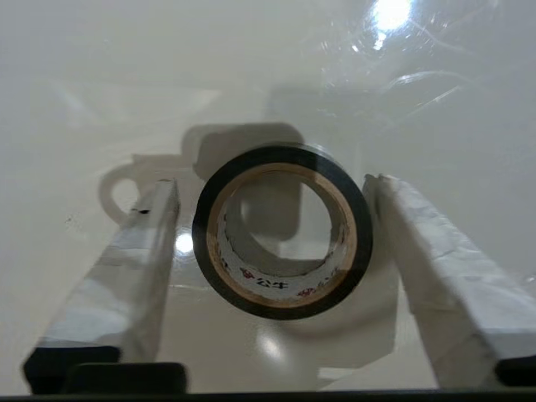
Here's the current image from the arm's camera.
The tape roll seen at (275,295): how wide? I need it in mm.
71 millimeters
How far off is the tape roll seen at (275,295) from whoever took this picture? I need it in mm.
155 millimeters
